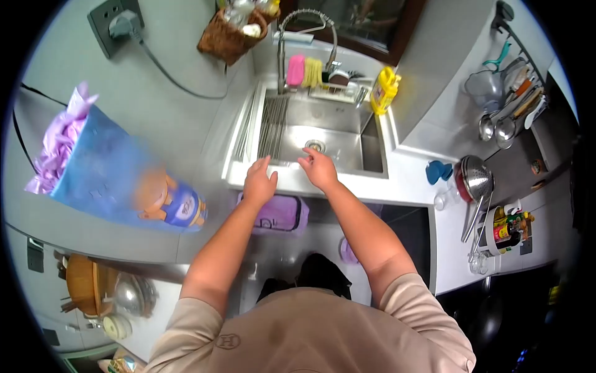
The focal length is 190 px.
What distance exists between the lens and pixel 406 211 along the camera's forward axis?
0.94 meters

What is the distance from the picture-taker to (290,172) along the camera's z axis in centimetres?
72.3

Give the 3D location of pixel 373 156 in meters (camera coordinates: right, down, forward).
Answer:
(0.365, -0.131, 0.820)

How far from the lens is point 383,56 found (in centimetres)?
66.9

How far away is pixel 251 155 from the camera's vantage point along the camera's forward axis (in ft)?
2.31

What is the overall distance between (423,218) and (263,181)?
76.2 cm

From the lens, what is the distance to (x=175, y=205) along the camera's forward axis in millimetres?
225

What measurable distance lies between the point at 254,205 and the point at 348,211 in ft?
0.66

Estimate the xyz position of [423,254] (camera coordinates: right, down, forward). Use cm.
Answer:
(58.7, 31.9, 68.3)

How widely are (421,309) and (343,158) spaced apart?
40.46 inches

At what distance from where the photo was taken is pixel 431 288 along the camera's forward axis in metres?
0.56

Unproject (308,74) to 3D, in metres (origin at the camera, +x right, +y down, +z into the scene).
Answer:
(0.058, -0.449, 0.684)

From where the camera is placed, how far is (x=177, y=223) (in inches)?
9.51

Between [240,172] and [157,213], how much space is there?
49.8cm

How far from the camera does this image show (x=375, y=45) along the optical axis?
66.1 centimetres

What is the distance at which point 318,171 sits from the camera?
17.72 inches

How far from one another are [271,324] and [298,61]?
0.80m
